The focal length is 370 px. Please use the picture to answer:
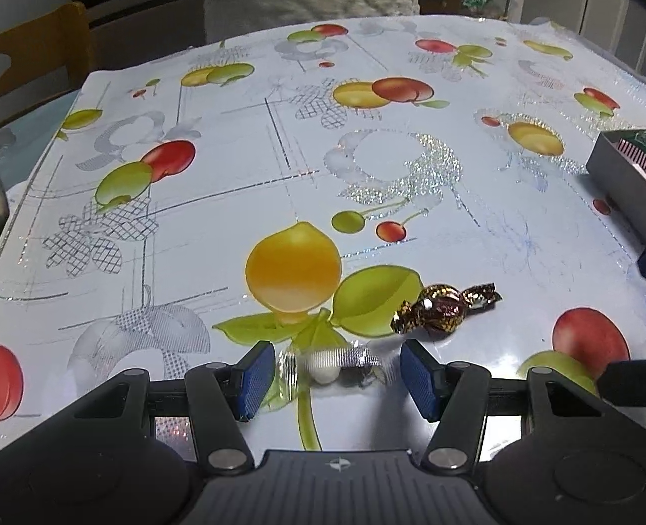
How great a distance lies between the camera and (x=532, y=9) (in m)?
1.93

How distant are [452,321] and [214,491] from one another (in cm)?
14.2

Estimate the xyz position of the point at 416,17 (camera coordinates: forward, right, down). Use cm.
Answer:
(51.3, 15.2, -41.0)

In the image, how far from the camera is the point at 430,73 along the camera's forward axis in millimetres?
363

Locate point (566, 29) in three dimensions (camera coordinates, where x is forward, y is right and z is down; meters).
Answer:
(0.482, 0.450, -0.436)

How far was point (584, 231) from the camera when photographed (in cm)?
21.2

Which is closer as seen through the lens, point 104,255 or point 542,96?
point 104,255

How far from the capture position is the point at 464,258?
0.20 metres

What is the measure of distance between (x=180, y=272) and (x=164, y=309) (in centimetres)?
2.6

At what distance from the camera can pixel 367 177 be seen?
252 mm

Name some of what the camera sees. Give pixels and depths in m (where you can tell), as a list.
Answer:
- grey box [632,181]: 0.197 m
- brown-and-gold wrapped chocolate [441,311]: 0.164 m
- fruit-print tablecloth [241,176]: 0.261 m
- clear wrapper [323,366]

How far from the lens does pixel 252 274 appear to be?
0.21 m

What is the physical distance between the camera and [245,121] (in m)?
0.31

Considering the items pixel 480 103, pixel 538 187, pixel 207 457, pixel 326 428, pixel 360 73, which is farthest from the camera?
pixel 360 73

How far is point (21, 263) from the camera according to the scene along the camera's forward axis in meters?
0.21

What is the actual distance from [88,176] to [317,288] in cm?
24.1

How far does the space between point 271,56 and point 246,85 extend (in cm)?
8.6

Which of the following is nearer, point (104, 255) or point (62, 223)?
point (104, 255)
